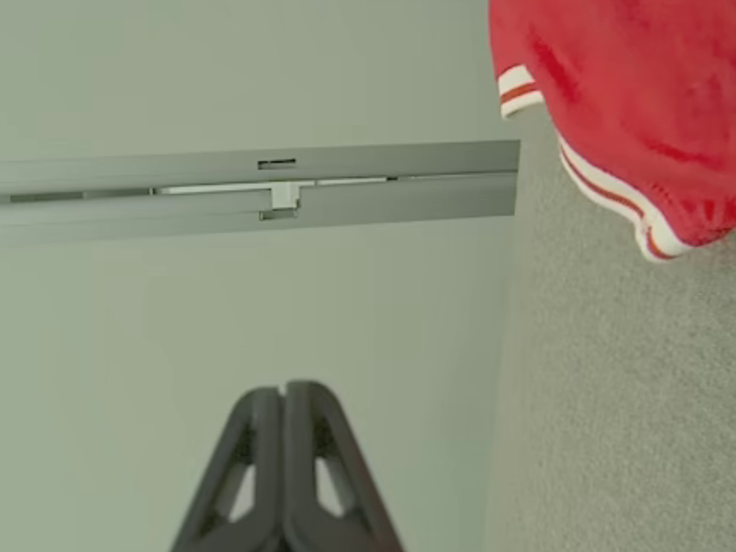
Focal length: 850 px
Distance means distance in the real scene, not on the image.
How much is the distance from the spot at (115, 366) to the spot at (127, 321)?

Roughly 1.5 in

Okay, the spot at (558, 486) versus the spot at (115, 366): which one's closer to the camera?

The spot at (558, 486)

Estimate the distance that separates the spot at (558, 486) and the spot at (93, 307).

Roughly 17.0 in

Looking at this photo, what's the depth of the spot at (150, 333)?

Roughly 25.4 in

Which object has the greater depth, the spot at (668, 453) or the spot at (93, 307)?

The spot at (93, 307)

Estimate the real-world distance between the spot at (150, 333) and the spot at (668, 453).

Roughly 19.0 in

